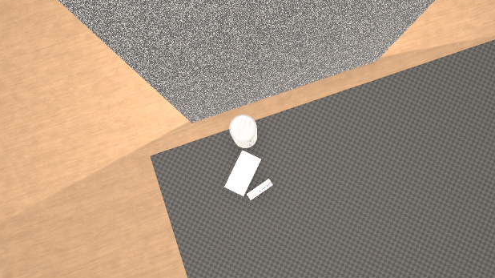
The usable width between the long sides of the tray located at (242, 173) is 0.05 m.
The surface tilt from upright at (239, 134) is 89°.
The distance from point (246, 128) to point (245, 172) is 0.16 m.
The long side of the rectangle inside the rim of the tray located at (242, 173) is 0.11 m.
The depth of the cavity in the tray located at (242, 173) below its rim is 0.01 m.
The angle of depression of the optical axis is 80°.
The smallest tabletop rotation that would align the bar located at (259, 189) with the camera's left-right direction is 34°.
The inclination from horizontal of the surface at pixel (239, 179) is 0°.
